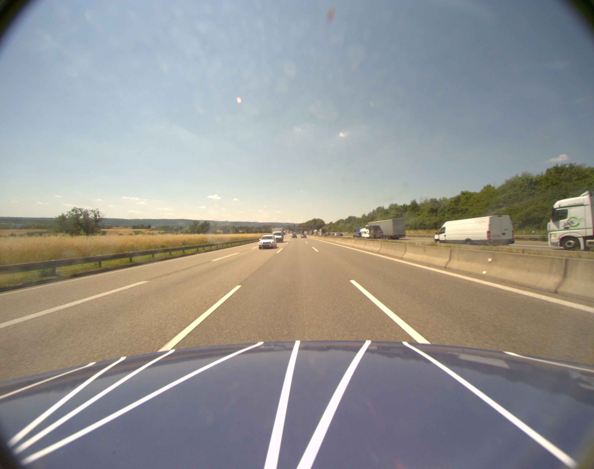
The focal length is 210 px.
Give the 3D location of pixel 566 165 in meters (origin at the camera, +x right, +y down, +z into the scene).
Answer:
(42.87, -11.40, 33.38)

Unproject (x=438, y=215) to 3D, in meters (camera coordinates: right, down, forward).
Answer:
(37.26, -5.71, 55.24)

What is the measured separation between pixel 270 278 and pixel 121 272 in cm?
846

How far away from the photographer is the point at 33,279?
8.27 metres

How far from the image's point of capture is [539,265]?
5191 mm

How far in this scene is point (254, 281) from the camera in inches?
300

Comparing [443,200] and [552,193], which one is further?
[443,200]

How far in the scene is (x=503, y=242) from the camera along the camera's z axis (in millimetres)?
15457

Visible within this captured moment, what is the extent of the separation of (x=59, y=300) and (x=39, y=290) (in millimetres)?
2598

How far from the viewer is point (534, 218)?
3225cm

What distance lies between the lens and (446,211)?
55123 millimetres

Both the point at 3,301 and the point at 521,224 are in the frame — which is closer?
the point at 3,301

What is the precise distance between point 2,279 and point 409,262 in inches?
636

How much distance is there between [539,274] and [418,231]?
59154mm

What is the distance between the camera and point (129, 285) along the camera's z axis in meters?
7.75

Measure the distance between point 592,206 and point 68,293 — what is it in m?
27.0

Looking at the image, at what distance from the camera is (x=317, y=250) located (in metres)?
20.7

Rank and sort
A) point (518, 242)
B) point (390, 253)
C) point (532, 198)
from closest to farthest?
point (390, 253) → point (518, 242) → point (532, 198)

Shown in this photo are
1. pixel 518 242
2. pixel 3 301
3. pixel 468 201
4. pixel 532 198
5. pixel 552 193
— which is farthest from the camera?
pixel 468 201

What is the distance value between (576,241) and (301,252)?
19.0 metres

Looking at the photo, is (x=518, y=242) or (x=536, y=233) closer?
(x=518, y=242)

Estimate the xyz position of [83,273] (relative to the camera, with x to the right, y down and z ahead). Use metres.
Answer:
(-10.12, 1.70, 9.84)

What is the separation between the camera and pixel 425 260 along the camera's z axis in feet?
31.9
